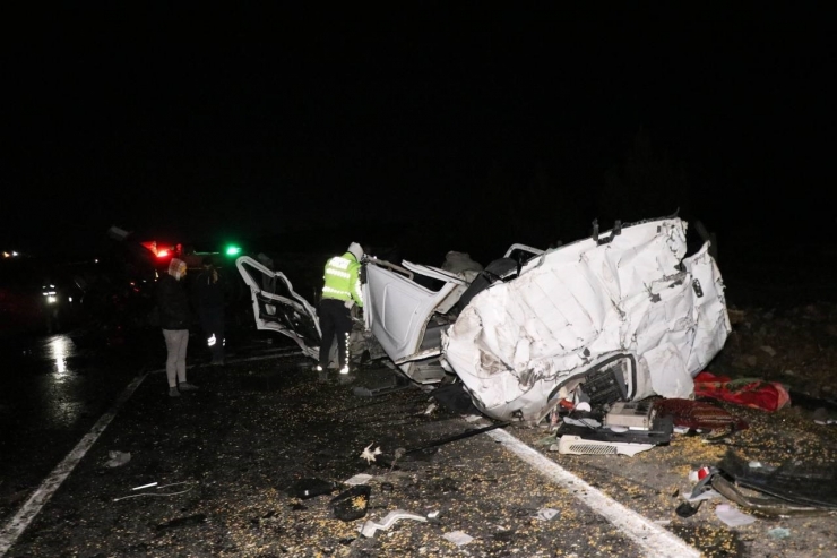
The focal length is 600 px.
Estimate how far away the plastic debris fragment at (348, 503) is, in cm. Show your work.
Edges: (330, 503), (369, 503)
Physical span: about 24.7 cm
Span in the image = 369 - 330 = 39 px
Depth = focal length * physical span / span in the image = 600 * 24.7 / 39 = 380.0 cm
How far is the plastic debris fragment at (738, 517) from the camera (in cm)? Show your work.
Edges: (717, 505), (749, 524)
Physical span: about 21.1 cm
Span in the image = sqrt((749 - 717)^2 + (524 - 505)^2) = 37 px
Depth = focal length * physical span / span in the image = 600 * 21.1 / 37 = 342.2 cm
